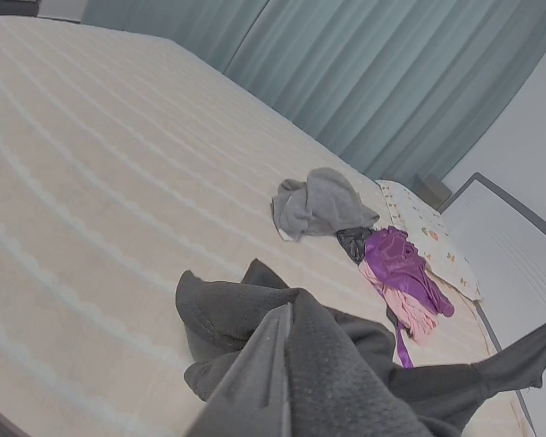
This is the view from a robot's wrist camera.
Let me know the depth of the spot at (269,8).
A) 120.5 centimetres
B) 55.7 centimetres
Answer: A) 120.5 centimetres
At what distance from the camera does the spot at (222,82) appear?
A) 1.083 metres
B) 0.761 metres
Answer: A) 1.083 metres
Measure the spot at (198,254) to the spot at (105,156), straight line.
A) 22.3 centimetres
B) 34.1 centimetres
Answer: A) 22.3 centimetres
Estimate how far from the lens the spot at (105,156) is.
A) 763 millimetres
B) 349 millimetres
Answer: B) 349 millimetres
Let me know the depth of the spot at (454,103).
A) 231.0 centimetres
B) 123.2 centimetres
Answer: B) 123.2 centimetres
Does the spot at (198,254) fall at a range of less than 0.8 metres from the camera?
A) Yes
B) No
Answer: A) Yes
